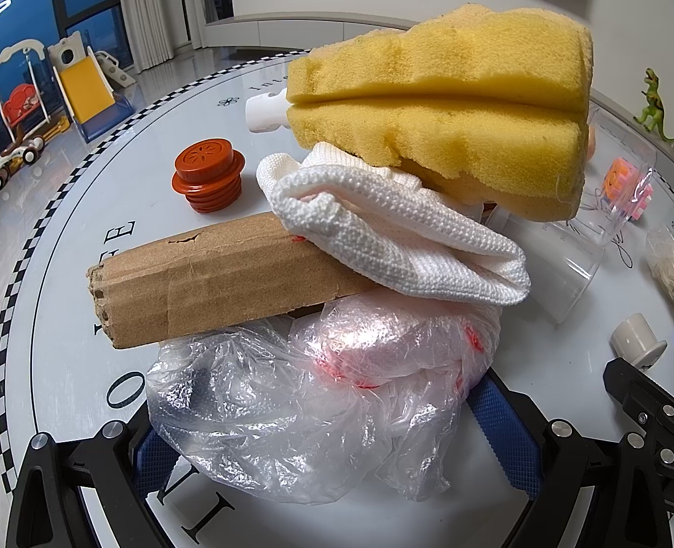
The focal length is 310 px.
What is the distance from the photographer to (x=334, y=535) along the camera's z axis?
0.247 feet

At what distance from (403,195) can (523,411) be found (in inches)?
2.73

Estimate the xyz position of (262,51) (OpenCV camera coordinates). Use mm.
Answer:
(-574, -1732, 1887)

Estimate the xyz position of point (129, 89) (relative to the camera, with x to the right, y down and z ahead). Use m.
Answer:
(-1.749, -1.576, 1.811)

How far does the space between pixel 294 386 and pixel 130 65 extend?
142.74 inches

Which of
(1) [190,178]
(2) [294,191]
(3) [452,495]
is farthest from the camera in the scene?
(1) [190,178]

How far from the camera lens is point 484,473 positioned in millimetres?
86

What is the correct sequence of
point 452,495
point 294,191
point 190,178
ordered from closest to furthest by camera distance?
point 294,191, point 452,495, point 190,178

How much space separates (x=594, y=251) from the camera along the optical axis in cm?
15.2

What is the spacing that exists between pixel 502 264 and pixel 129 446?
0.12m

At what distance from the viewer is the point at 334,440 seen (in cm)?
6.9

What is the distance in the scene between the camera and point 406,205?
0.217 feet

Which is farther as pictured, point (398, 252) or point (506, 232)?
point (506, 232)

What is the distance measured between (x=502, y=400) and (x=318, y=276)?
0.219 feet

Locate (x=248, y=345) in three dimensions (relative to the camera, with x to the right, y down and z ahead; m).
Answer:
(-0.023, 0.019, 0.077)

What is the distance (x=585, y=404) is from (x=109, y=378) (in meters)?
0.22

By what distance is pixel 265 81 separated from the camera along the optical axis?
0.31 metres

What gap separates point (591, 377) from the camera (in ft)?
0.34

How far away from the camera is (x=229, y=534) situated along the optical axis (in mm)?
73

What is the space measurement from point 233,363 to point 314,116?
0.260 ft

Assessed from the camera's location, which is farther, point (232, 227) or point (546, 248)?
point (546, 248)

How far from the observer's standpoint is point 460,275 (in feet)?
0.24

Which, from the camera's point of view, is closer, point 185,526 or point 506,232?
point 185,526
